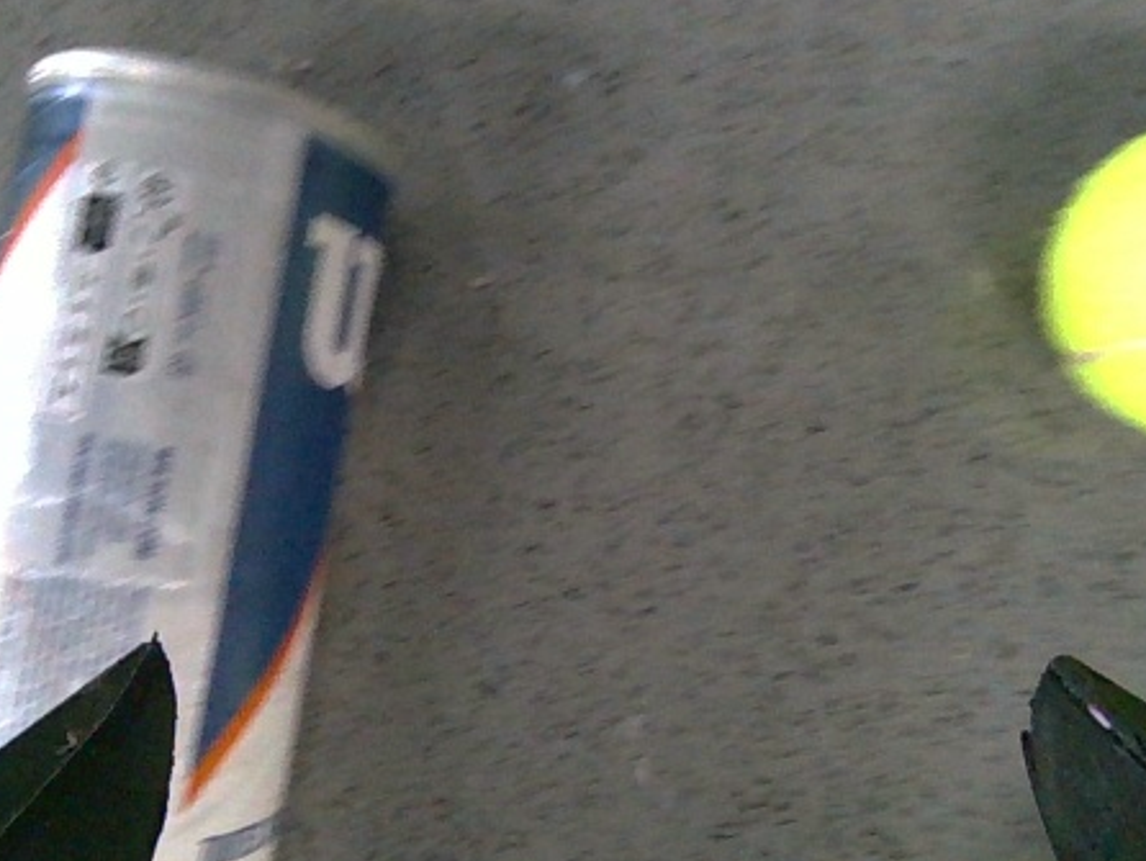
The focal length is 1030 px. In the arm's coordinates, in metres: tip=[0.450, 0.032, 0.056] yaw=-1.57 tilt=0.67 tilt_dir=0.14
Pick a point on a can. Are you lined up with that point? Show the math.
Can: at (168, 358)
Spot straight below the gripper: (590, 631)
Gap right in the picture ≈ -0.075 m
Gap up in the picture ≈ 0.049 m
Picture right, in the arm's axes = (cos(yaw), sin(yaw)) = (cos(-1.57), sin(-1.57)) = (0.001, -1.000)
Picture up, in the arm's axes = (-sin(yaw), cos(yaw)) = (1.000, 0.001)
Move = gap right × picture right + gap up × picture up = -0.075 × (0.001, -1.000) + 0.049 × (1.000, 0.001) = (0.049, 0.075) m
Goal = tip + move = (0.450, 0.032) + (0.049, 0.075) = (0.499, 0.107) m
Distance to move = √(0.049² + 0.075²) = 0.090 m
Lined up (within 0.02 m)? 0.090 ≥ 0.02, so no
